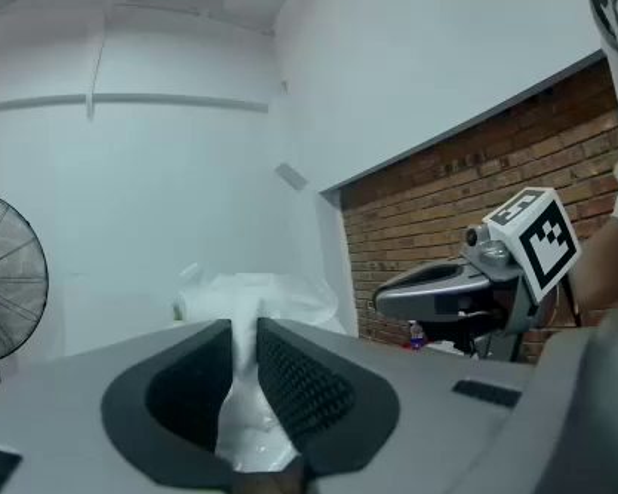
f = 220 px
The spot at pixel column 194, row 245 lies at roughly one hundred twenty-eight centimetres from the camera.
Of the spot at pixel column 369, row 292 and the spot at pixel column 175, row 171, the shallower in depth is the spot at pixel column 175, row 171.
Checking the spot at pixel column 311, row 119 against the spot at pixel column 116, row 321, the one with less depth is the spot at pixel column 116, row 321.
The spot at pixel column 116, row 321 and the spot at pixel column 311, row 119 sit about one hundred ninety-two centimetres from each other.
The spot at pixel column 209, row 77 appears at a camera distance of one hundred thirty-one centimetres.
The spot at pixel column 200, row 109 sits one hundred thirty-two centimetres from the camera.
The distance of the spot at pixel column 175, row 171 from the spot at pixel column 369, row 292 is about one hundred fifty-seven centimetres.
